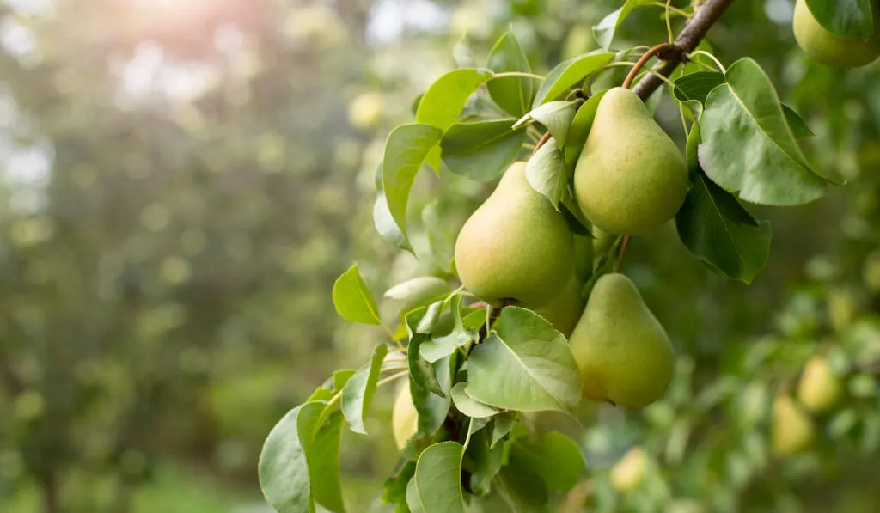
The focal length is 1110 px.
Prompt: Give me the width of the green pear at pixel column 629, row 168, please.
Response: 67 mm

Prompt: the depth at the green pear at pixel column 629, row 168?
Response: 670 mm

